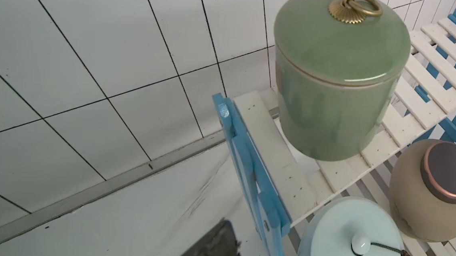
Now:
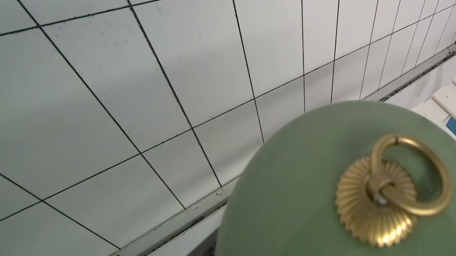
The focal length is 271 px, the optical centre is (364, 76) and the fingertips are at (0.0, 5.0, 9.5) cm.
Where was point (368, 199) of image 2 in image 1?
[343, 7]
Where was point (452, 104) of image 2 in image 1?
[417, 41]
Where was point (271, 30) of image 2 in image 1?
out of view
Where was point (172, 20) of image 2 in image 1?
out of view
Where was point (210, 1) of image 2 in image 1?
out of view
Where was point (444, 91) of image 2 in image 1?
[413, 33]
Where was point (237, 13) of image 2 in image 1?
out of view
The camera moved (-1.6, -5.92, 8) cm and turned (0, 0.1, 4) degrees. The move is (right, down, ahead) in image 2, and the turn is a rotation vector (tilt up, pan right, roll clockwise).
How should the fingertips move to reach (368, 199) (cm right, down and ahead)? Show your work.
In image 1: (343, 7)
Lens distortion: small, but non-square pixels can throw off triangulation
Depth ≈ 6.7 cm
Right of the camera = (x - centre x) · depth / focal length = (368 - 364) · 6.7 / 271 = 0.1 cm
Down from the camera = (y - centre y) · depth / focal length = (199 - 76) · 6.7 / 271 = 3.0 cm
From the fingertips = (right, down, depth) - fingertips = (0.1, 3.0, 6.7) - (0.0, 5.0, 9.5) = (0.1, -2.0, -2.8) cm
Would the fingertips close on that exact spot? no
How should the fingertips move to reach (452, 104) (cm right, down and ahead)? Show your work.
In image 1: (417, 41)
Lens distortion: small, but non-square pixels can throw off triangulation
Depth ≈ 21.9 cm
Right of the camera ≈ 7.1 cm
Down from the camera ≈ 2.1 cm
From the fingertips = (right, down, depth) - fingertips = (7.1, 2.1, 21.9) - (0.0, 5.0, 9.5) = (7.1, -2.9, 12.4) cm
Would the fingertips close on that exact spot? no
